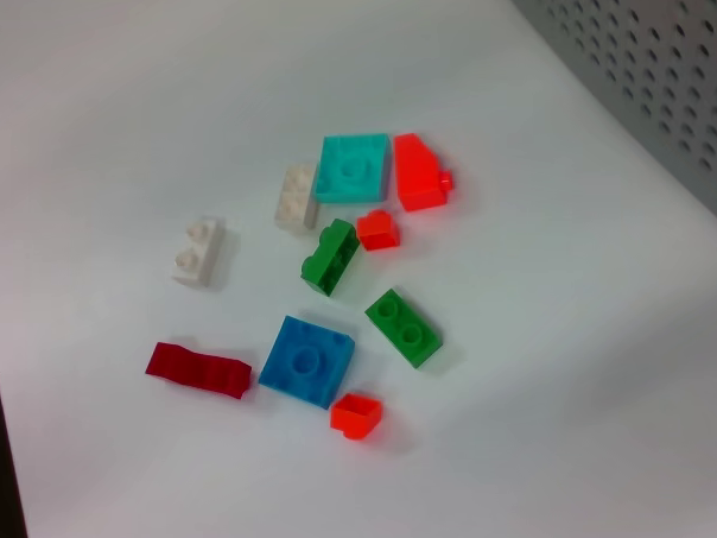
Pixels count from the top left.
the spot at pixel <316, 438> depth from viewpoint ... 30 centimeters.
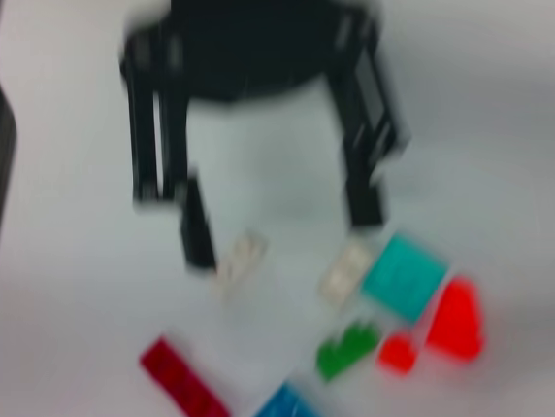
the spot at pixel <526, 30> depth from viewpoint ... 33 centimeters.
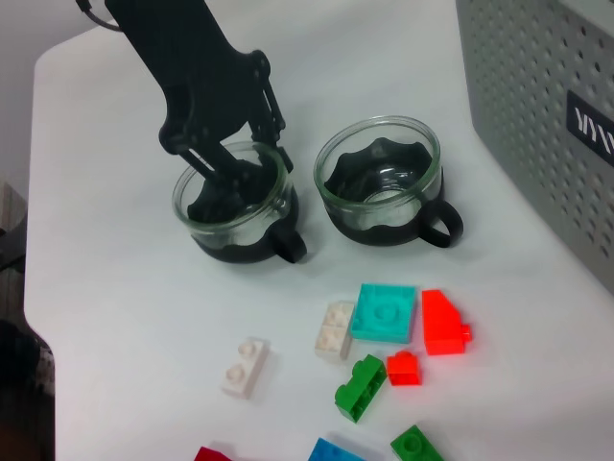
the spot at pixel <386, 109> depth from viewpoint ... 43 centimeters.
